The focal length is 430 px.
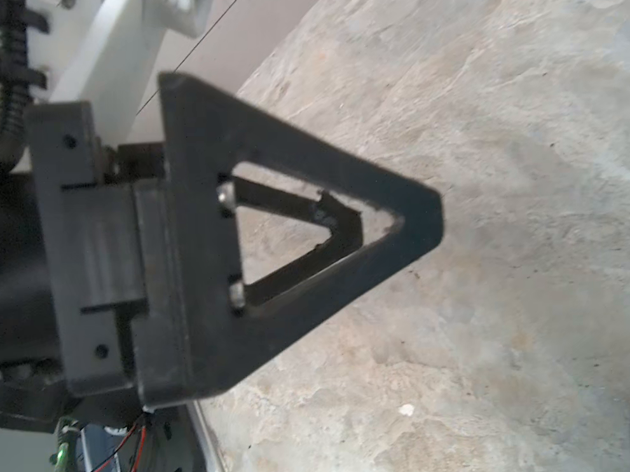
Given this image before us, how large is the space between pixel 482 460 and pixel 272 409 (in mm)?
151

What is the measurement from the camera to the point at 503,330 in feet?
0.80

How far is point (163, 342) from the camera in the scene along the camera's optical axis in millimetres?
90

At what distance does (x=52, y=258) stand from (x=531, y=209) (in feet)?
0.86

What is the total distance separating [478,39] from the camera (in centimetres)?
36.7

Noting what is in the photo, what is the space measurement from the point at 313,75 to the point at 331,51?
0.107ft

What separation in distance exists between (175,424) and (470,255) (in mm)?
257

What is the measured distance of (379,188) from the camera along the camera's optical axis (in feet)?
0.38

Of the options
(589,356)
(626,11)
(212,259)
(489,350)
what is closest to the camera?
(212,259)

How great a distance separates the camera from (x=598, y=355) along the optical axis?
0.21 meters

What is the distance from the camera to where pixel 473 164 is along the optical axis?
1.019ft

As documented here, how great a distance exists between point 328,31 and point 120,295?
1.568ft

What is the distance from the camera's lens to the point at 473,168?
30.9 centimetres

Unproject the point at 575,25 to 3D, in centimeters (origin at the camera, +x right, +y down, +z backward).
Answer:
(18.8, -14.1, -31.8)

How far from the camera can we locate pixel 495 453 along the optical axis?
0.22m

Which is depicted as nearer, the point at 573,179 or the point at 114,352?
the point at 114,352

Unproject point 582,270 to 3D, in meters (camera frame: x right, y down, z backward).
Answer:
(0.151, 0.019, -0.236)

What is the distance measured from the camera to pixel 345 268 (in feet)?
0.36

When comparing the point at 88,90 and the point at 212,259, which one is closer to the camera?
the point at 212,259

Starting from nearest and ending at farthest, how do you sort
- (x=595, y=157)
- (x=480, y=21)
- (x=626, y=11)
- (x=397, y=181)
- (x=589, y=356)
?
(x=397, y=181)
(x=589, y=356)
(x=595, y=157)
(x=626, y=11)
(x=480, y=21)

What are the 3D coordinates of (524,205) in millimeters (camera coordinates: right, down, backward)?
(135, -17, -273)

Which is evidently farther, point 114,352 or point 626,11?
point 626,11

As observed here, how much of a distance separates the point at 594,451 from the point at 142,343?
214 millimetres
